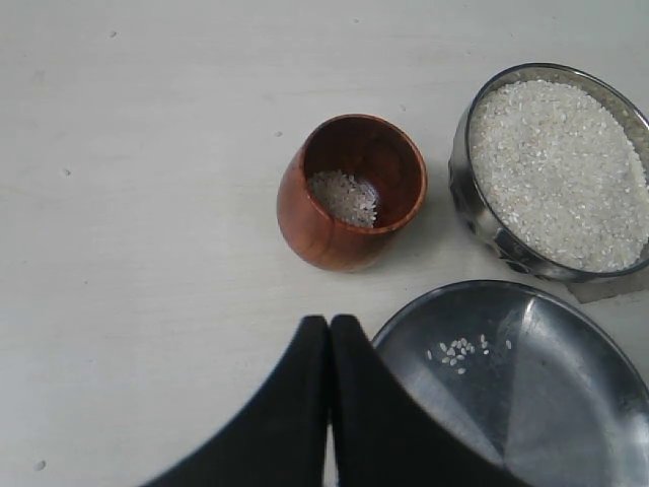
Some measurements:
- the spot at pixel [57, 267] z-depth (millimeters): 272
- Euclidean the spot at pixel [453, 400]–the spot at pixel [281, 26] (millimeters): 277
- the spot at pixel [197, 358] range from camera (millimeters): 270
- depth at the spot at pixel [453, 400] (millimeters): 292
